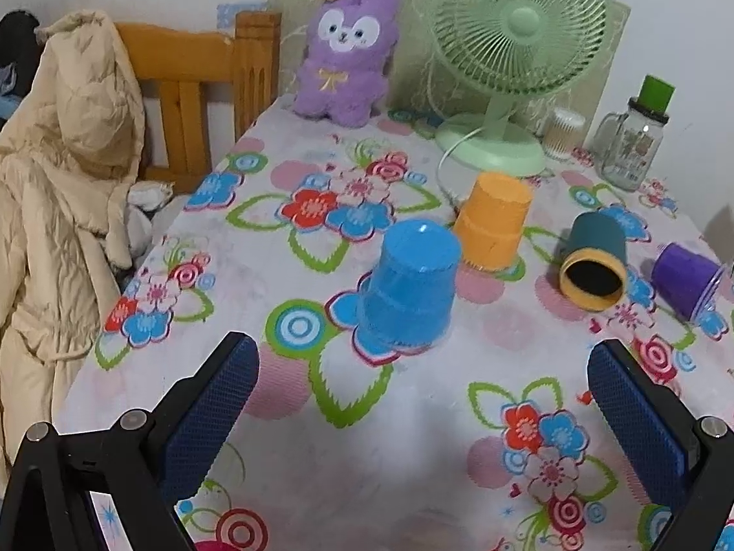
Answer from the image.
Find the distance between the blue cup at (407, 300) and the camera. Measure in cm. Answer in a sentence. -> The blue cup at (407, 300) lies at roughly 26.1 centimetres from the camera.
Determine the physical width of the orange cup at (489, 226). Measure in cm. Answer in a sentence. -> The real-world width of the orange cup at (489, 226) is close to 5.8 centimetres.
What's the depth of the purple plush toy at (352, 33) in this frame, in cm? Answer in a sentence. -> Along the camera's viewing axis, the purple plush toy at (352, 33) is 51.7 centimetres out.
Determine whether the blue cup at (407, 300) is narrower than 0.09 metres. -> Yes.
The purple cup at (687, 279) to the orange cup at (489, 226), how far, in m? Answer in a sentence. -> The estimated distance from the orange cup at (489, 226) to the purple cup at (687, 279) is 0.231 metres.
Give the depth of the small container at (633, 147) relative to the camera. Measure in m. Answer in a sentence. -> The distance between the lens and the small container at (633, 147) is 0.554 metres.
